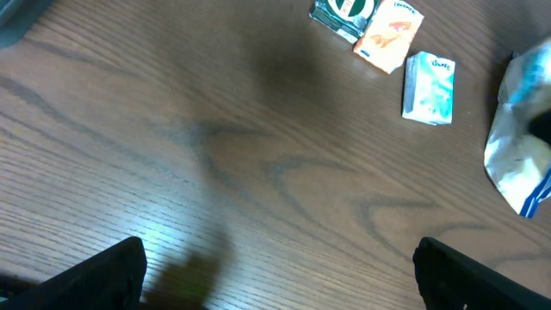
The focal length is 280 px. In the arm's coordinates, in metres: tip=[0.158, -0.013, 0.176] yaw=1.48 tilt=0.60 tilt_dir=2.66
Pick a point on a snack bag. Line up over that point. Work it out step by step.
Snack bag: pixel (517, 153)
Going straight down, the gripper lands at: (229, 207)
Gap right in the picture ≈ 0.348 m
Gap up in the picture ≈ 0.061 m
Picture right, in the arm's axes = (cos(yaw), sin(yaw)) = (cos(1.48), sin(1.48)) = (0.091, 0.996)
Picture up, in the arm's axes = (-sin(yaw), cos(yaw)) = (-0.996, 0.091)
Move = gap right × picture right + gap up × picture up = 0.348 × (0.091, 0.996) + 0.061 × (-0.996, 0.091) = (-0.029, 0.352) m
New position = tip + move = (0.158, -0.013) + (-0.029, 0.352) = (0.129, 0.339) m
Distance to move = √((-0.029)² + 0.352²) = 0.353 m
Lined up before moving (within 0.02 m)? 0.353 ≥ 0.02, so no
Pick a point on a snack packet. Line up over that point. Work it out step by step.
Snack packet: pixel (383, 44)
Going straight down, the gripper lands at: (229, 207)
Gap right in the picture ≈ 0.159 m
Gap up in the picture ≈ 0.173 m
Picture right, in the arm's axes = (cos(yaw), sin(yaw)) = (cos(1.48), sin(1.48)) = (0.091, 0.996)
Picture up, in the arm's axes = (-sin(yaw), cos(yaw)) = (-0.996, 0.091)
Move = gap right × picture right + gap up × picture up = 0.159 × (0.091, 0.996) + 0.173 × (-0.996, 0.091) = (-0.158, 0.174) m
New position = tip + move = (0.158, -0.013) + (-0.158, 0.174) = (0.000, 0.161) m
Distance to move = √((-0.158)² + 0.174²) = 0.235 m
Lined up before moving (within 0.02 m)? 0.235 ≥ 0.02, so no
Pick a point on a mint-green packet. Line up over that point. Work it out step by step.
Mint-green packet: pixel (343, 14)
Going straight down, the gripper lands at: (229, 207)
Gap right in the picture ≈ 0.110 m
Gap up in the picture ≈ 0.199 m
Picture right, in the arm's axes = (cos(yaw), sin(yaw)) = (cos(1.48), sin(1.48)) = (0.091, 0.996)
Picture up, in the arm's axes = (-sin(yaw), cos(yaw)) = (-0.996, 0.091)
Move = gap right × picture right + gap up × picture up = 0.110 × (0.091, 0.996) + 0.199 × (-0.996, 0.091) = (-0.188, 0.128) m
New position = tip + move = (0.158, -0.013) + (-0.188, 0.128) = (-0.030, 0.115) m
Distance to move = √((-0.188)² + 0.128²) = 0.227 m
Lined up before moving (within 0.02 m)? 0.227 ≥ 0.02, so no
